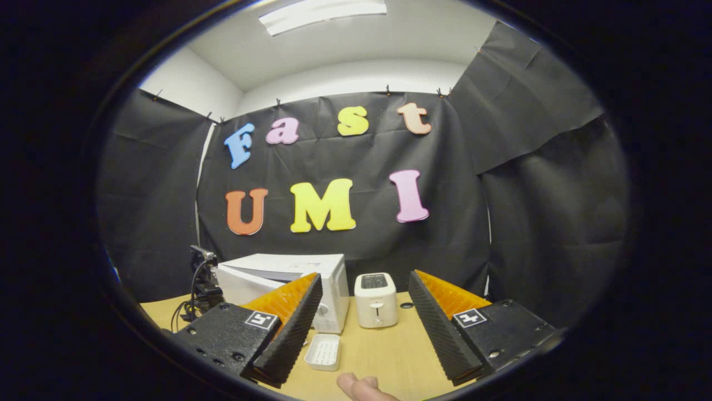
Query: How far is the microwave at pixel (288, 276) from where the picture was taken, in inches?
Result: 18.0 inches.
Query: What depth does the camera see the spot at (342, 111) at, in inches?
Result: 40.8 inches.
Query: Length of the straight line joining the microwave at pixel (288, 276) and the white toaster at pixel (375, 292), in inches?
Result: 10.3 inches.
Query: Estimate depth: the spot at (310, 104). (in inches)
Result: 41.7 inches.
